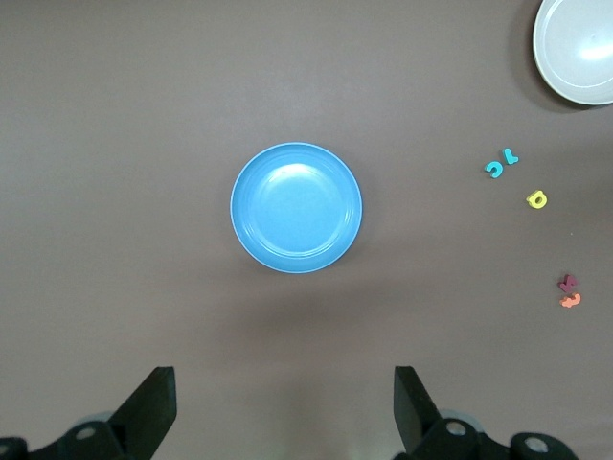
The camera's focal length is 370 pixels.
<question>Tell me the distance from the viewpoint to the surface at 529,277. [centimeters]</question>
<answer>60.6 cm</answer>
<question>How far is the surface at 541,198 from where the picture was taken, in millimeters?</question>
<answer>580 mm</answer>
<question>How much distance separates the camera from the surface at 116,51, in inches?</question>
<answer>21.2 in</answer>
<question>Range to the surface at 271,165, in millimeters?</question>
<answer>558 mm</answer>
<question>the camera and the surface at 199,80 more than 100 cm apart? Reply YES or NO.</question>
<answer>NO</answer>
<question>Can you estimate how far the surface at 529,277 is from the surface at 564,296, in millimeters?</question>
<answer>72 mm</answer>
